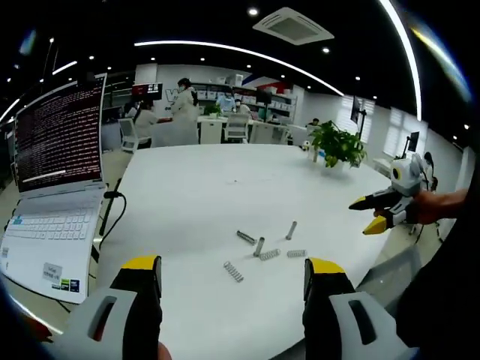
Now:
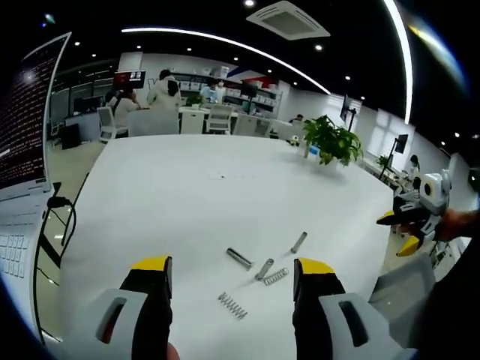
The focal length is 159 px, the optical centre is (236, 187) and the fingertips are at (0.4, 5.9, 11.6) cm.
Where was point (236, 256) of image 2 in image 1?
[242, 237]
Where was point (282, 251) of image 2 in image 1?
[278, 237]
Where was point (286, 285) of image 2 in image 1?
[279, 264]
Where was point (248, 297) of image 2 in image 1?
[246, 267]
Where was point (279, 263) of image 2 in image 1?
[274, 245]
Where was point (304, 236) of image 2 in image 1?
[294, 225]
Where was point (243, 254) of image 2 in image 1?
[247, 237]
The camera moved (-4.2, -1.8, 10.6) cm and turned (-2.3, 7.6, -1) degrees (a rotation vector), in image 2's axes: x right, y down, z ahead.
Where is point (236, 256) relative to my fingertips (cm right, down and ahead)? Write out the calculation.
In image 1: (242, 237)
Lens distortion: small
With the camera's turn undone = (242, 237) rotated by (2.3, -7.6, 1) degrees = (220, 230)
Disparity in y = 230 - 256 = -26 px
Pixels from centre = 230 - 187 = 43 px
Depth = (focal length · move down - pixels from centre · move ahead) / disparity = (159 · (-1.8) - 43 · 10.6) / (-26) = (-286.2 - 455.8) / (-26) = -742 / (-26) = 28.5 cm
Right of the camera ≈ 0.1 cm
Down from the camera ≈ 13.3 cm
From the fingertips = (right, down, depth) - fingertips = (0.1, 13.3, 28.5) - (0.4, 5.9, 11.6) = (-0.3, 7.4, 16.9) cm
Between the fingers? no
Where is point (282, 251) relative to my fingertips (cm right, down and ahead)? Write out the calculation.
In image 1: (278, 237)
Lens distortion: small
With the camera's turn undone = (278, 237) rotated by (2.3, -7.6, 1) degrees = (255, 229)
Disparity in x = 255 - 282 = -27 px
Pixels from centre = 255 - 236 = 19 px
Depth = (focal length · move right - pixels from centre · move ahead) / disparity = (159 · (-4.2) - 19 · 10.6) / (-27) = (-667.8 - 201.4) / (-27) = -869.2 / (-27) = 32.2 cm
Right of the camera ≈ 10.3 cm
Down from the camera ≈ 14.4 cm
From the fingertips = (right, down, depth) - fingertips = (10.3, 14.4, 32.2) - (0.4, 5.9, 11.6) = (9.9, 8.5, 20.6) cm
Between the fingers? no
